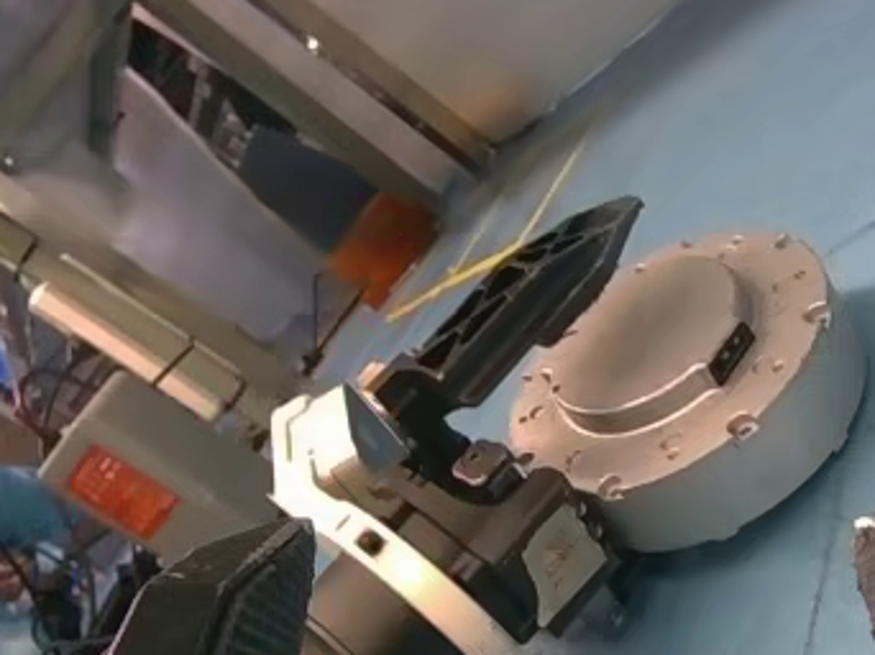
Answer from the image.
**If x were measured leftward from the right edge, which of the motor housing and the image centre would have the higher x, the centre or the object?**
The centre.

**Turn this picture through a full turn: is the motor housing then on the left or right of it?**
Right.

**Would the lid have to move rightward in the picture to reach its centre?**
No.

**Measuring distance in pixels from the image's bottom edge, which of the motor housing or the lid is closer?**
The motor housing.

